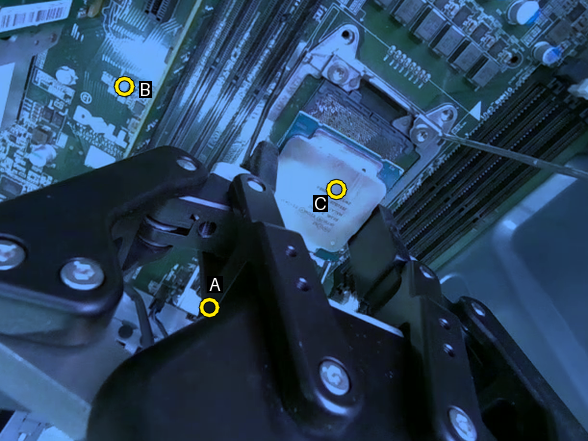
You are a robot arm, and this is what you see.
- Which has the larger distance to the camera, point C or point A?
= point C
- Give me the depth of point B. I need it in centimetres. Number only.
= 17.0
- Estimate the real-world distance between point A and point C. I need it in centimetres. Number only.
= 7.2
